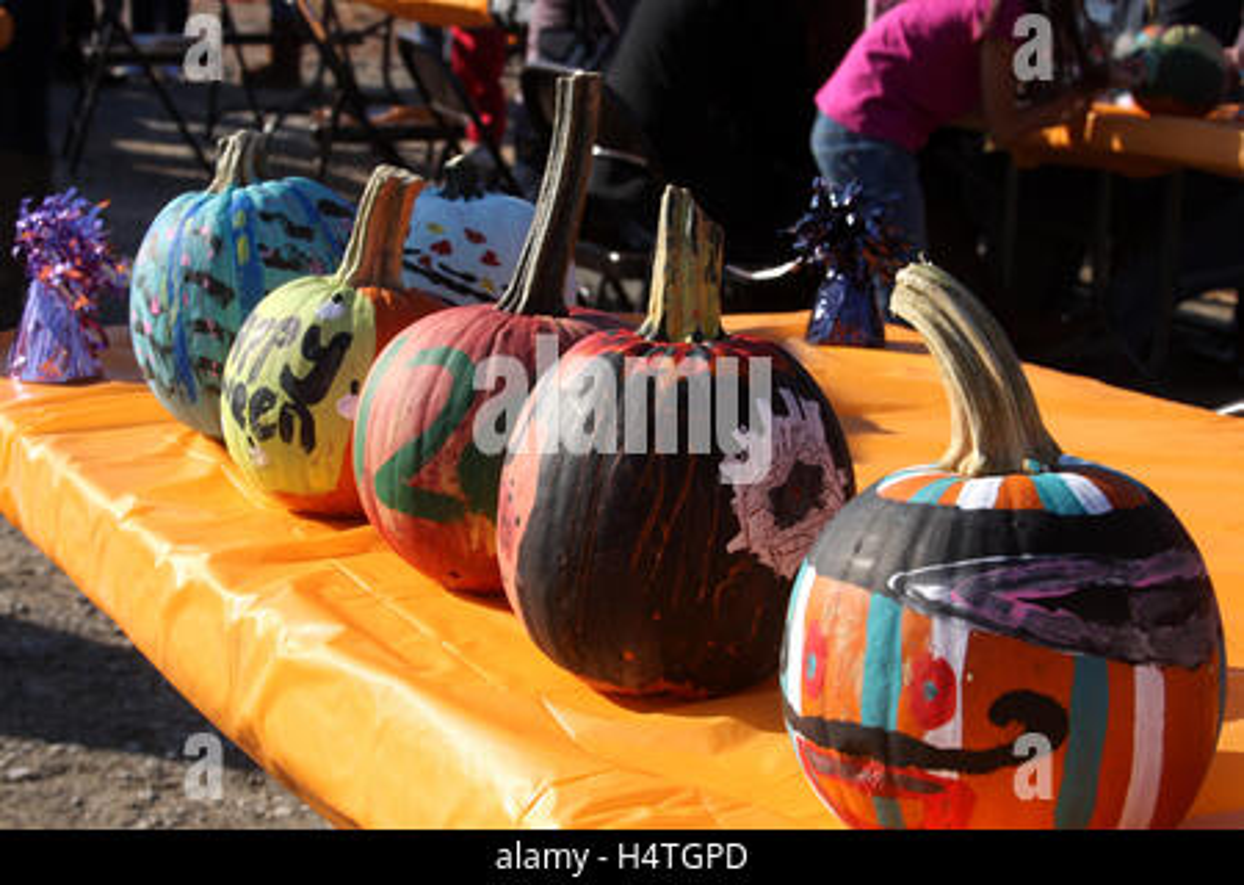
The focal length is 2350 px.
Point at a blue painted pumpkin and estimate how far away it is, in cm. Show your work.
Position in the image: (222, 272)
Edges: (153, 391), (286, 178)
Apparent span = sqrt((286 - 153)**2 + (391 - 178)**2) = 251 px
Physical span ~ 19.5 cm
Depth = focal length * physical span / apparent span = 2350 * 19.5 / 251 = 182.6 cm
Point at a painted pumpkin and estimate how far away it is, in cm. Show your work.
Position in the image: (1002, 626)
Edges: (919, 266), (1046, 825)
Apparent span = sqrt((1046 - 919)**2 + (825 - 266)**2) = 573 px
Physical span ~ 29.9 cm
Depth = focal length * physical span / apparent span = 2350 * 29.9 / 573 = 122.6 cm
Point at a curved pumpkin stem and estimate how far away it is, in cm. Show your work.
Position in the image: (557, 203)
Edges: (532, 313), (587, 73)
Apparent span = sqrt((587 - 532)**2 + (313 - 73)**2) = 246 px
Physical span ~ 15.9 cm
Depth = focal length * physical span / apparent span = 2350 * 15.9 / 246 = 151.9 cm
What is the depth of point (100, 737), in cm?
261.1
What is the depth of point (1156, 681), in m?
1.220
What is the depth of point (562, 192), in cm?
150.5
